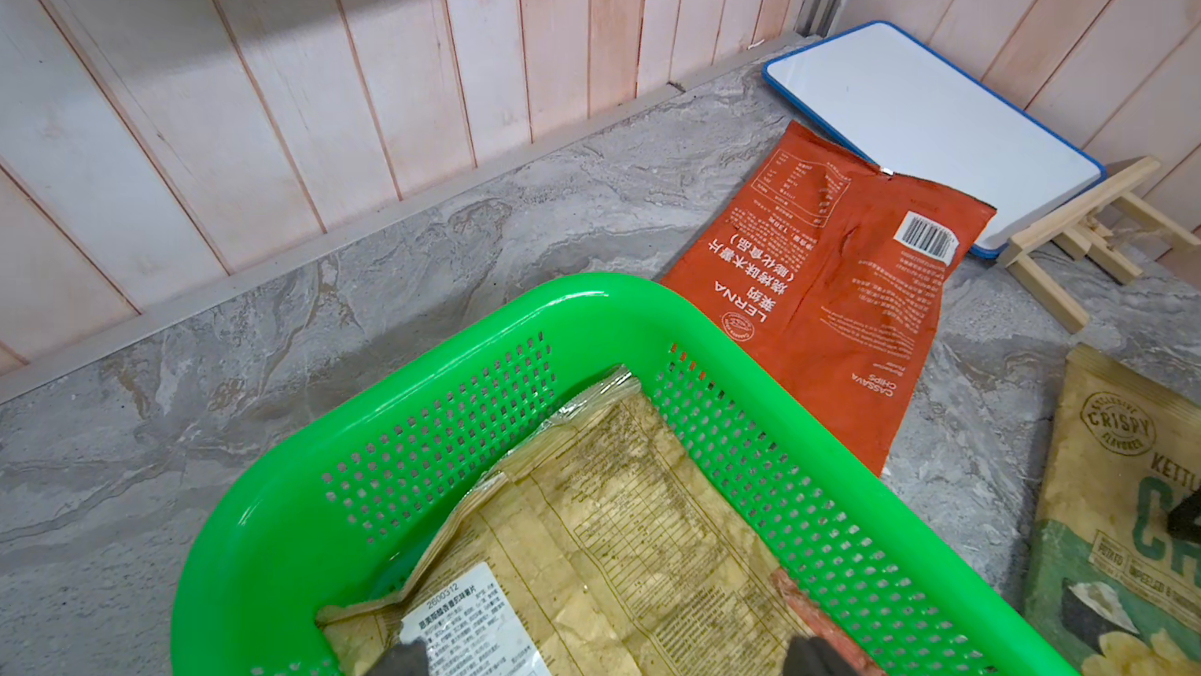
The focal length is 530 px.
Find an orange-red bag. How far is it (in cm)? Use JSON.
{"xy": [837, 243], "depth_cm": 43.8}
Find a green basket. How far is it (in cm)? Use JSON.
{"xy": [318, 532], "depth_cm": 24.6}
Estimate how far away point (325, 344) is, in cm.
36.3
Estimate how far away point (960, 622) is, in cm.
22.6
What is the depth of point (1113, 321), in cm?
44.5
